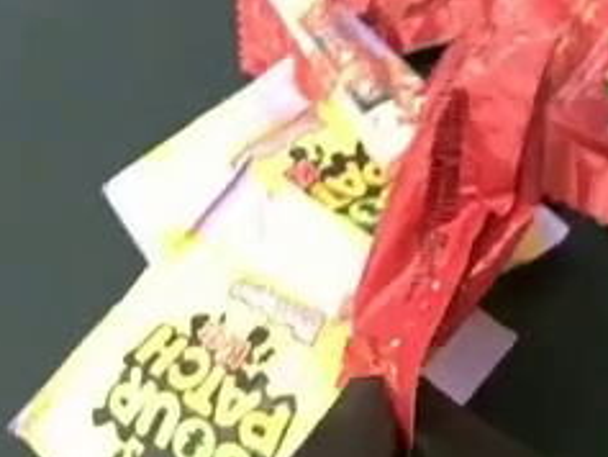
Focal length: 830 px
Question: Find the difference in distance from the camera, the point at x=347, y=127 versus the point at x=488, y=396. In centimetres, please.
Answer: 2.9 centimetres

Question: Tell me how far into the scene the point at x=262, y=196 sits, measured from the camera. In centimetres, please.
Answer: 18.6 centimetres

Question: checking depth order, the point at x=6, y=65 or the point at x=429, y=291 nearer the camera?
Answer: The point at x=429, y=291

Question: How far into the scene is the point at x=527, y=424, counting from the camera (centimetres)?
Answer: 15.6 centimetres

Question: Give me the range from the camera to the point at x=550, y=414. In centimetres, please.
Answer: 15.6 centimetres

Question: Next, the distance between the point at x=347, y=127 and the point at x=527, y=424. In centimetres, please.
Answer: 7.6 centimetres

